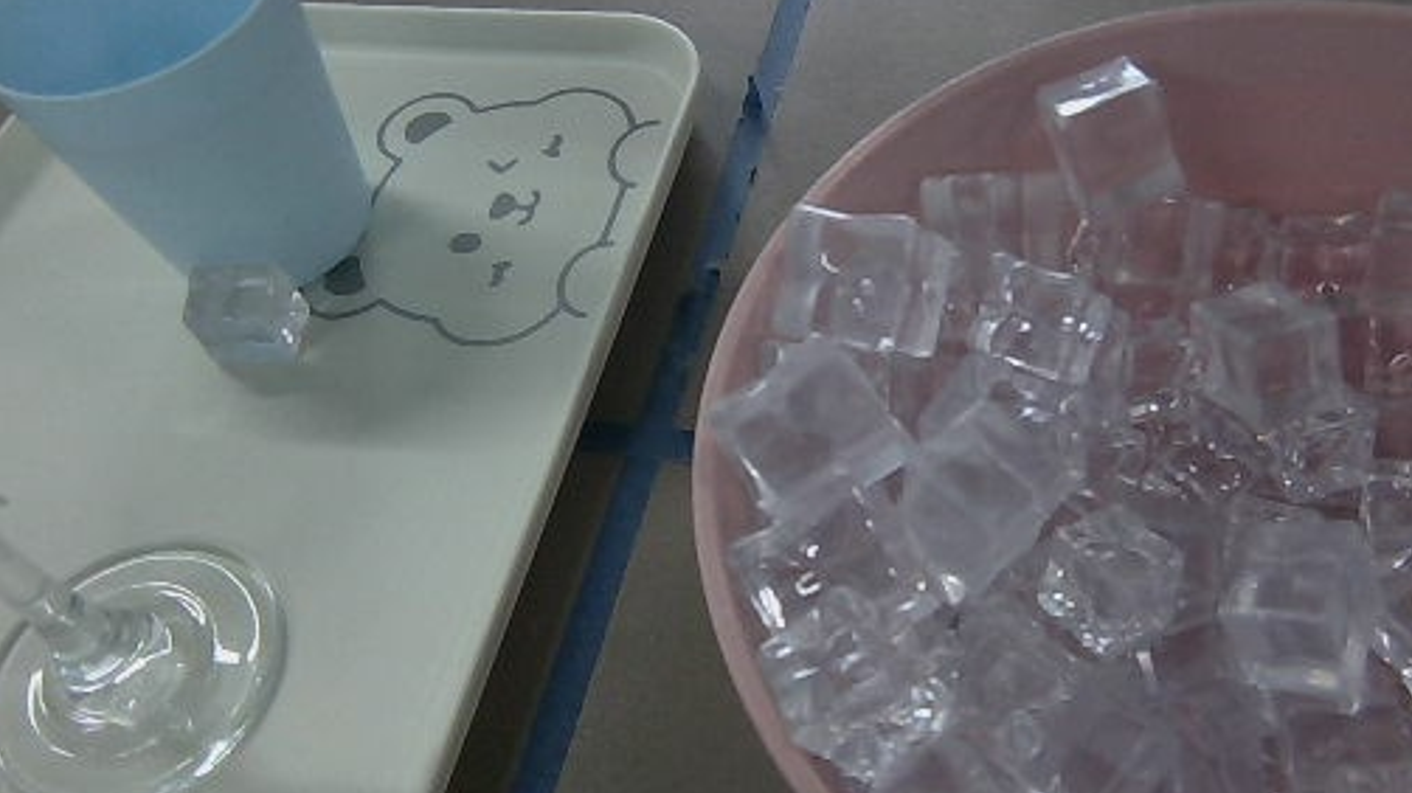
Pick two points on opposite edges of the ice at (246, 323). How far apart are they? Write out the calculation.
Physical size ≈ 2.7 cm
Edge pixels: (246, 265), (246, 364)
Size in the image = 364 − 265 = 99 px
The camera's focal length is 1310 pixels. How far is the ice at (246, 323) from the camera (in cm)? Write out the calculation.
Distance from the camera = focal length × physical size ÷ size in the image = 1310 × 2.7 ÷ 99 = 35.7 cm
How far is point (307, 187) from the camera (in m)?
0.36
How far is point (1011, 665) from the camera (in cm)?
21.6
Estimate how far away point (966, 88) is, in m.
0.26
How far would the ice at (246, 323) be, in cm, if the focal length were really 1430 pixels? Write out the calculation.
Distance from the camera = focal length × physical size ÷ size in the image = 1430 × 2.7 ÷ 99 = 39.0 cm
